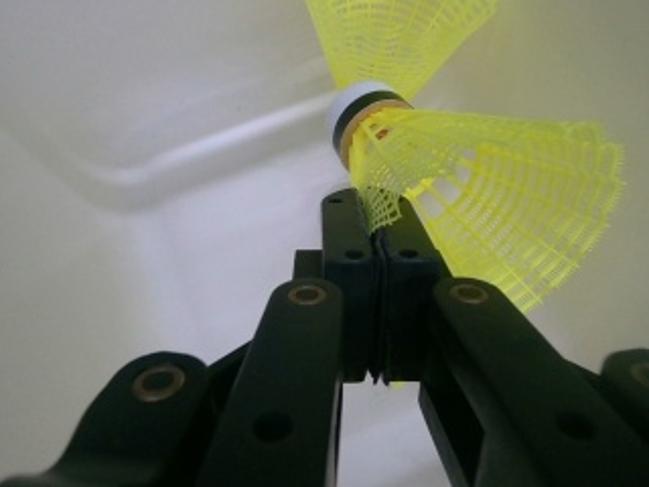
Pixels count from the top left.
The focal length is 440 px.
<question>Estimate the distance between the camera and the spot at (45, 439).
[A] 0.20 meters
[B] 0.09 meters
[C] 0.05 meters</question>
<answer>A</answer>
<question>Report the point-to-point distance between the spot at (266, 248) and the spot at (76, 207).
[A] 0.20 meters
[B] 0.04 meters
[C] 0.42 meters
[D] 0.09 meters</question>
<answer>D</answer>
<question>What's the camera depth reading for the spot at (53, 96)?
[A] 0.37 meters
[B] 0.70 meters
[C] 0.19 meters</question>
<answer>C</answer>
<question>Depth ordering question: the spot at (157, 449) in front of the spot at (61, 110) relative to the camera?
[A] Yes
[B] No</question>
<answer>A</answer>
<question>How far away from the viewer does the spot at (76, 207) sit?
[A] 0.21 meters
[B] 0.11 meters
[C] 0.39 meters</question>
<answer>A</answer>
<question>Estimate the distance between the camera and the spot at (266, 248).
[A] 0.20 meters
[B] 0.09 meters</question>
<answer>A</answer>
